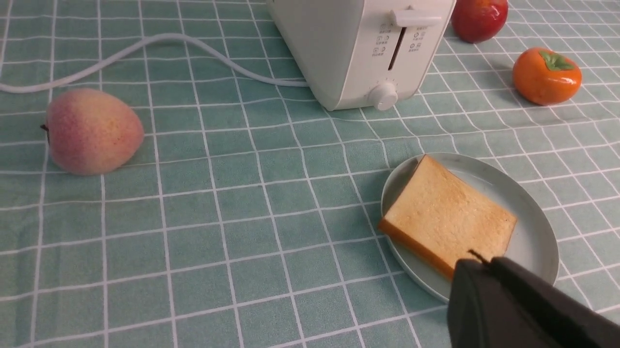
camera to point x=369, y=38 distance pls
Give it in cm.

Close to 41.6 cm.

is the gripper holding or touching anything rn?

Nothing that I can see

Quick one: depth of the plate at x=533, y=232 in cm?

Estimated at 42.9 cm.

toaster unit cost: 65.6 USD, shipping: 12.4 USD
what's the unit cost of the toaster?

The toaster's unit cost is 65.6 USD.

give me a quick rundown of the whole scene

A grey tiled surface has a white toaster-like appliance at the top, with a pale cord running off to the left. A piece of toasted bread sits on a round grey plate at the right, with a peach-like fruit on the left and a red fruit and an orange one near the top right. Dark gripper fingers poke in at the bottom right.

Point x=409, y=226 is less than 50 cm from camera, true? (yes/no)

yes

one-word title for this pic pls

Countertop

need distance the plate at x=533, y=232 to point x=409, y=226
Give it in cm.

Best guess: 14.2 cm.

